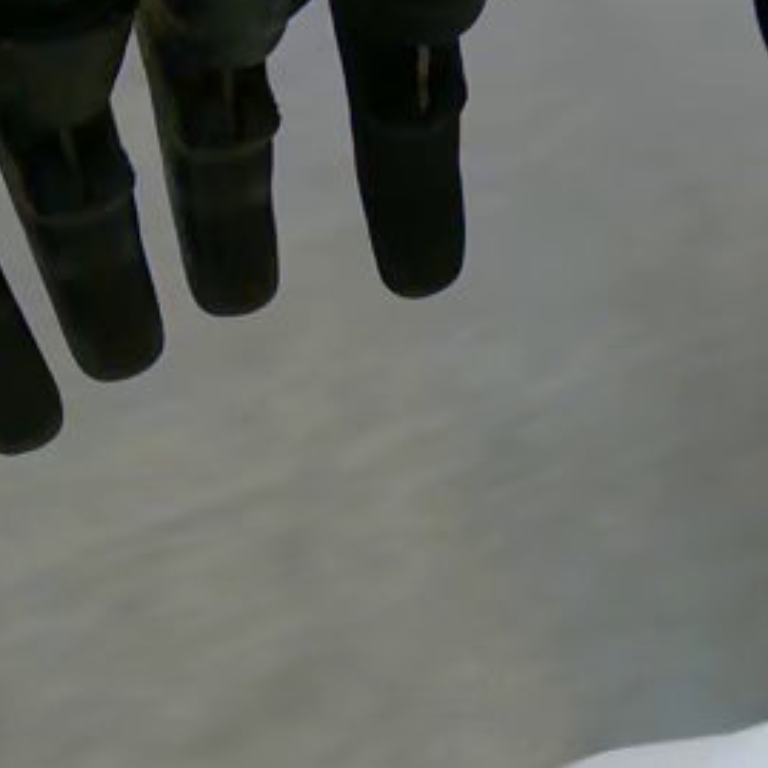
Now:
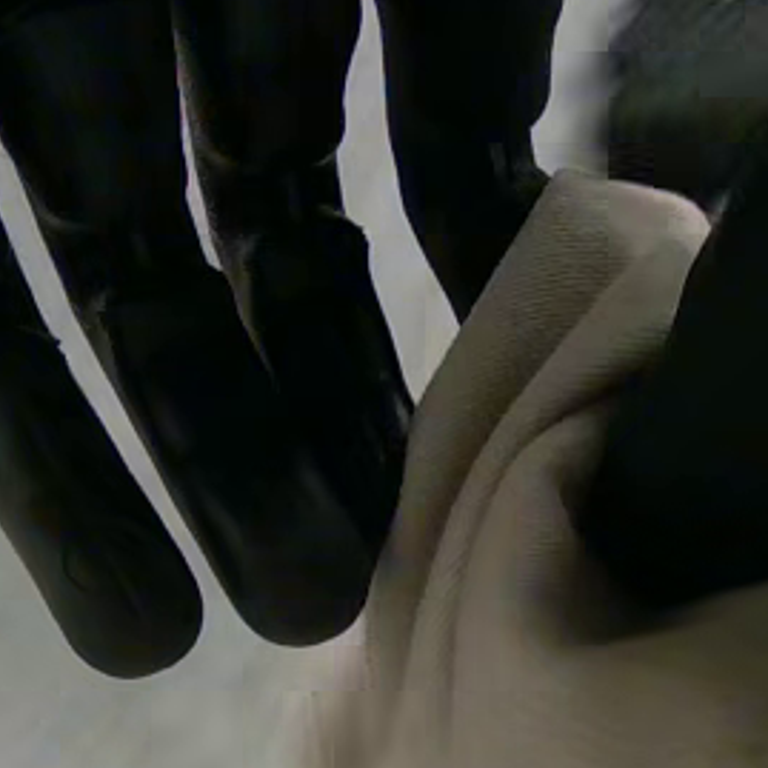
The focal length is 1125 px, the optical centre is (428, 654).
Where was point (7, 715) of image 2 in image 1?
out of view
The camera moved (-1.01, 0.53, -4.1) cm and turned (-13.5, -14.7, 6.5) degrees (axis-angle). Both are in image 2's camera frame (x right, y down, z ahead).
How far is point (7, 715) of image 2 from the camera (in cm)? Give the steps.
Same point in image 1: out of view, so can't triangulate
Depth by eye: about 63.6 cm
